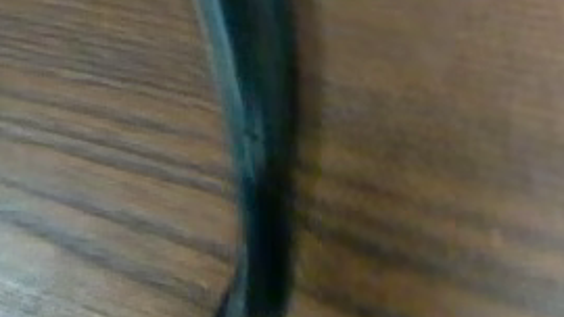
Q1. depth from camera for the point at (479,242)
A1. 12.3 cm.

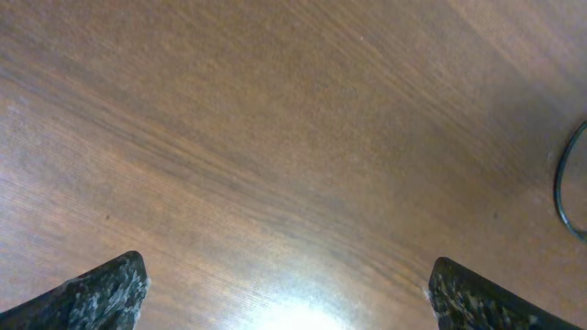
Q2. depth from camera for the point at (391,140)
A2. 29.5 cm.

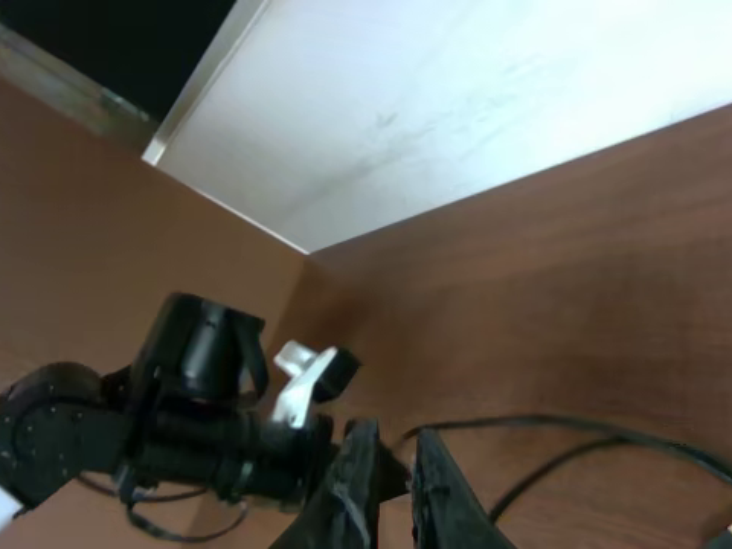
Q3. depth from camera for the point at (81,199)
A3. 92.5 cm.

